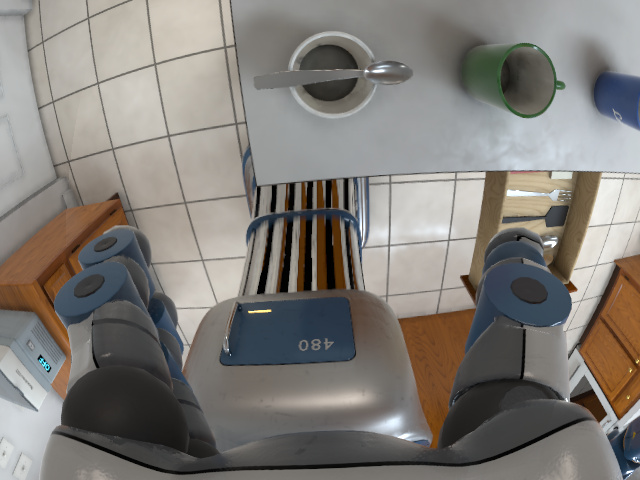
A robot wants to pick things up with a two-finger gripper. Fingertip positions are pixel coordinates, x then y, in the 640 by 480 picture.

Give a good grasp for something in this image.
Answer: [[510, 116], [515, 38]]

